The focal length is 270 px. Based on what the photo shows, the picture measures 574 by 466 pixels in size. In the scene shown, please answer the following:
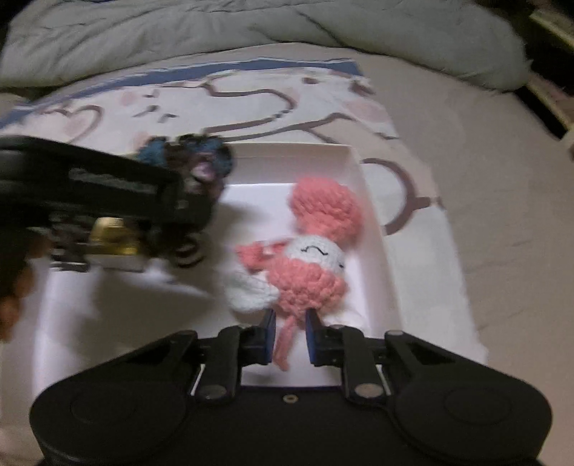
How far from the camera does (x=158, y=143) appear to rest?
15.0cm

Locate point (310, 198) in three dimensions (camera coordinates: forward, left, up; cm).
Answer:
(19.9, -1.3, 3.8)

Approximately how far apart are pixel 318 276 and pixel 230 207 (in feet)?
0.432

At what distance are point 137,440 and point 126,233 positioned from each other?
197 mm

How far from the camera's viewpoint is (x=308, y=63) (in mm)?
414

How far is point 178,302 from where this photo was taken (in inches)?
7.73

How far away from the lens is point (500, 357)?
204 millimetres

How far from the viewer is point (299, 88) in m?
0.349

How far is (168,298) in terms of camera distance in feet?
0.644

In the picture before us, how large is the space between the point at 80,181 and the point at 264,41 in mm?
610

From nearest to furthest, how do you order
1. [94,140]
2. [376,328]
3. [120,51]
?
[376,328], [94,140], [120,51]

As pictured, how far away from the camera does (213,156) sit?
16.7 centimetres

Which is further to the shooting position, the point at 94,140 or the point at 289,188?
the point at 94,140

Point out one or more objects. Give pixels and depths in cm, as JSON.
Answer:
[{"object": "white box", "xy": [370, 215], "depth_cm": 20.1}]

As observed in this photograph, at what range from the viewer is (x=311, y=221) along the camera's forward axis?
0.647 feet

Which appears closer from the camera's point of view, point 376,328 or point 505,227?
point 376,328

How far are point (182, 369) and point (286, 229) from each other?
180 mm

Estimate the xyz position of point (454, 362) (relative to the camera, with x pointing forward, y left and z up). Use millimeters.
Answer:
(62, -47, -33)
